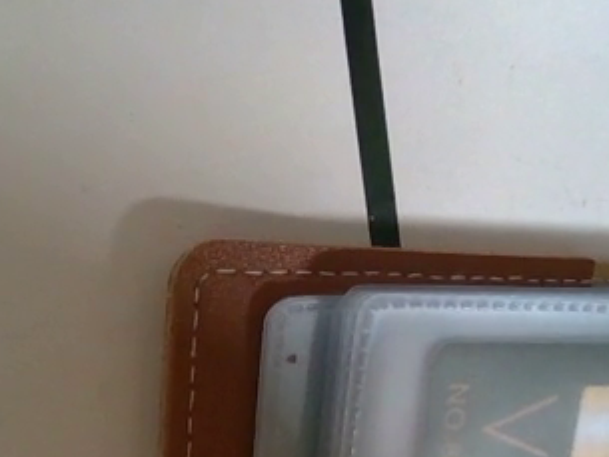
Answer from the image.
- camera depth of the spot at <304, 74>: 3.7 inches.
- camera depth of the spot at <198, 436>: 3.3 inches.
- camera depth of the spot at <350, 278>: 3.5 inches.
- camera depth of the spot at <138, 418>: 3.6 inches.
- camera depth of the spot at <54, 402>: 3.4 inches.
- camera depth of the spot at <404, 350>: 3.3 inches.
